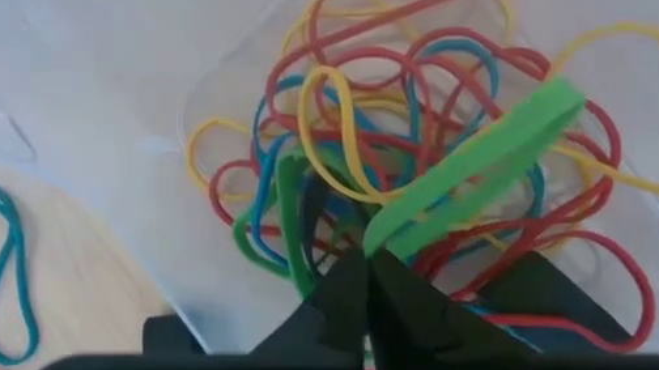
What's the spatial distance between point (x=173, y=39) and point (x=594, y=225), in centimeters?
Straight line: 16.8 centimeters.

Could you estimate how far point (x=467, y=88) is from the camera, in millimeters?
Estimated at 142 millimeters.

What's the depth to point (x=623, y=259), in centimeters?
The depth is 13.2 centimeters.

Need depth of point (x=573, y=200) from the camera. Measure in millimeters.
Close to 135 millimeters.

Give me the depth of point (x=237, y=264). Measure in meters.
0.166 meters.

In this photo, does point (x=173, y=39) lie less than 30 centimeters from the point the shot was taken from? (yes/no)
yes

